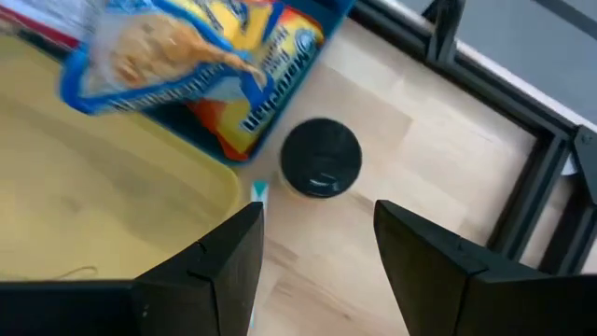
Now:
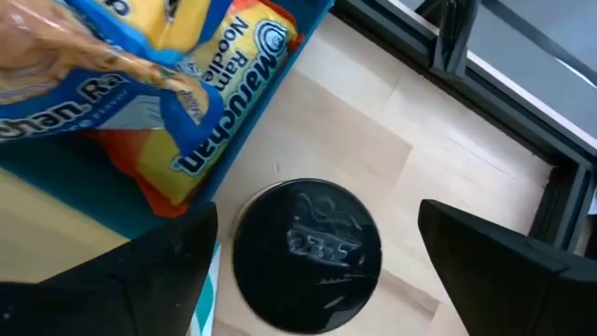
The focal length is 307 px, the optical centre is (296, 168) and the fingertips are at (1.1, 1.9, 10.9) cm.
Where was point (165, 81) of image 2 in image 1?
[247, 67]
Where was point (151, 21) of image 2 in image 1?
[233, 34]
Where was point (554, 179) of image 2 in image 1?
[537, 147]
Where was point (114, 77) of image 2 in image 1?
[217, 66]
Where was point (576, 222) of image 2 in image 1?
[549, 181]
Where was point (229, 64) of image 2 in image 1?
[277, 59]
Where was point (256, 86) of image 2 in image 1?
[294, 73]
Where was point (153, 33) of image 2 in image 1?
[234, 41]
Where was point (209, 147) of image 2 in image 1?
[262, 114]
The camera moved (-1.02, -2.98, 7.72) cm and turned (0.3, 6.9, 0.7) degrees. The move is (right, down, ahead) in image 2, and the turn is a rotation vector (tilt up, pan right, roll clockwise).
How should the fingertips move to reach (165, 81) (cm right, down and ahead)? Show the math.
Match in image 1: (247, 67)
Lens distortion: small
Without the rotation = (247, 67) rotated by (-0.3, -6.9, -0.7) degrees = (207, 67)
Disparity in x = 207 - 165 = 42 px
Pixels from centre = 207 - 296 = -89 px
Depth = (focal length · move right - pixels from centre · move ahead) / disparity = (307 · (-1.02) - (-89) · 7.72) / 42 = (-313.14 - (-687.08)) / 42 = 373.94 / 42 = 8.9 cm
Right of the camera = (x - centre x) · depth / focal length = (165 - 296) · 8.9 / 307 = -3.8 cm
Down from the camera = (y - centre y) · depth / focal length = (81 - 168) · 8.9 / 307 = -2.5 cm
Offset = (right, down, depth) - fingertips = (-3.8, -2.5, 8.9) - (1.1, 1.9, 10.9) = (-4.9, -4.4, -2.0) cm
Between the fingers? no
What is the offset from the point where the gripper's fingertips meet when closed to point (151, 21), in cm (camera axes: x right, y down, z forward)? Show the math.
Match in image 1: (233, 34)
Lens distortion: small
Without the rotation = (233, 34) rotated by (-0.3, -6.9, -0.7) degrees = (192, 33)
Disparity in x = 192 - 151 = 41 px
Pixels from centre = 192 - 296 = -104 px
Depth = (focal length · move right - pixels from centre · move ahead) / disparity = (307 · (-1.02) - (-104) · 7.72) / 41 = (-313.14 - (-802.88)) / 41 = 489.74 / 41 = 11.9 cm
Right of the camera = (x - centre x) · depth / focal length = (151 - 296) · 11.9 / 307 = -5.6 cm
Down from the camera = (y - centre y) · depth / focal length = (21 - 168) · 11.9 / 307 = -5.7 cm
Offset = (right, down, depth) - fingertips = (-5.6, -5.7, 11.9) - (1.1, 1.9, 10.9) = (-6.7, -7.6, 1.0) cm
Between the fingers? no
